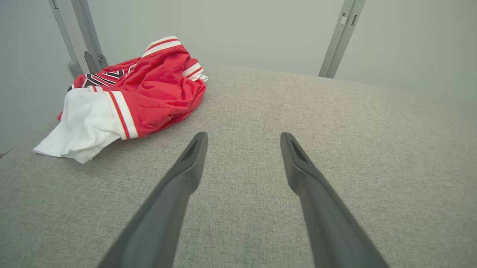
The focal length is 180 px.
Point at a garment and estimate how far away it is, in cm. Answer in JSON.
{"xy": [126, 101], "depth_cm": 20.3}
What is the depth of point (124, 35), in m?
0.672
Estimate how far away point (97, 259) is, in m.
0.135
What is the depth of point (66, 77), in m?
0.624
